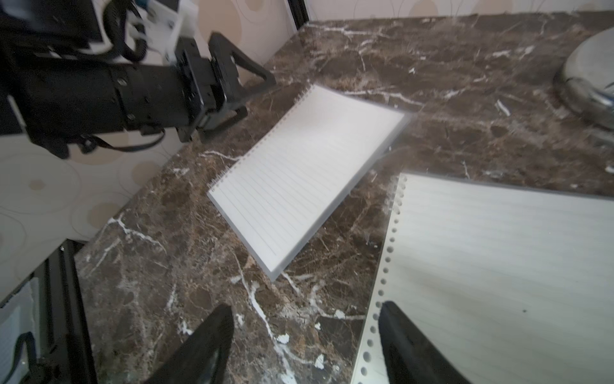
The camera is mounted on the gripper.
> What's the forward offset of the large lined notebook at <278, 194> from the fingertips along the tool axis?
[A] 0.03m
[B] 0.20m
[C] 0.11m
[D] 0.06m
B
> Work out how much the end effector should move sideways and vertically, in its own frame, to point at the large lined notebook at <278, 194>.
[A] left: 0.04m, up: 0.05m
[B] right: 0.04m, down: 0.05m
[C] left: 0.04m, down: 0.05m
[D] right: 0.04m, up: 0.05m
C
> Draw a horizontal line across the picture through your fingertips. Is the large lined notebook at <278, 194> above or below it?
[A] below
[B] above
B
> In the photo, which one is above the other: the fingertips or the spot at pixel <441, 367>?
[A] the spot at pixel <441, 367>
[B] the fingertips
B
